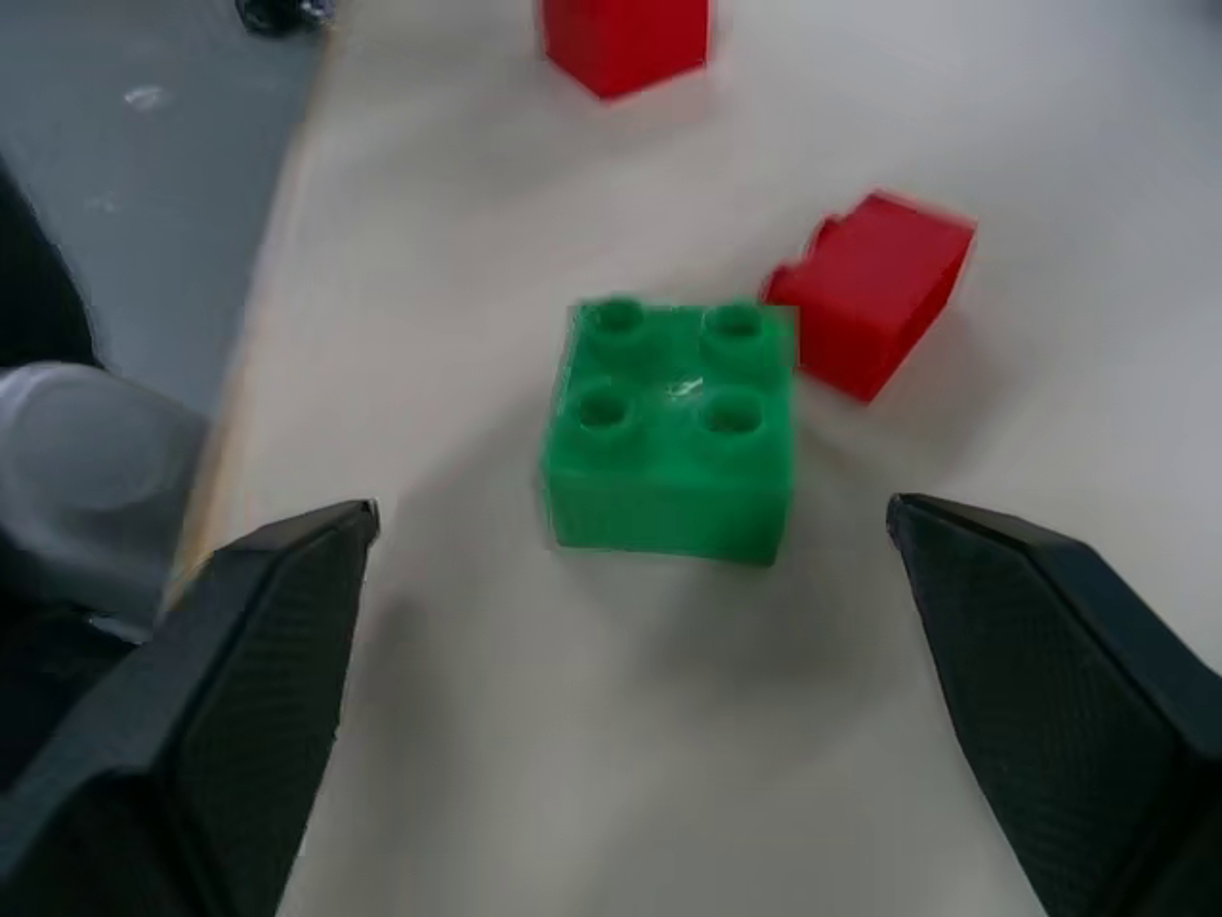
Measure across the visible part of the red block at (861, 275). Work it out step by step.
Actual span ≈ 2.3 cm
Opposite edges: (814, 239), (927, 327)
Span in pixels = √((927 - 814)² + (327 - 239)²) = 143 px
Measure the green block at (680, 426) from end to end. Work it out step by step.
Actual span ≈ 3.1 cm
Opposite edges: (552, 415), (794, 437)
Span in pixels = √((794 - 552)² + (437 - 415)²) = 243 px
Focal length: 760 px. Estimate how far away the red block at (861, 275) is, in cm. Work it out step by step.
Distance from the camera = focal length × actual span / span in pixels = 760 × 2.3 / 143 = 12.2 cm
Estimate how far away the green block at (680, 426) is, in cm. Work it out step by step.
Distance from the camera = focal length × actual span / span in pixels = 760 × 3.1 / 243 = 9.7 cm
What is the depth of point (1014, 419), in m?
0.115
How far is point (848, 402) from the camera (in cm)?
11.9
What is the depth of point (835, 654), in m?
0.095
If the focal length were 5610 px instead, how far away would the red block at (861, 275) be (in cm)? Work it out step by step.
Distance from the camera = focal length × actual span / span in pixels = 5610 × 2.3 / 143 = 90.2 cm
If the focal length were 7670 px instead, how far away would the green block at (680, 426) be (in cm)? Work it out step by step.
Distance from the camera = focal length × actual span / span in pixels = 7670 × 3.1 / 243 = 97.8 cm
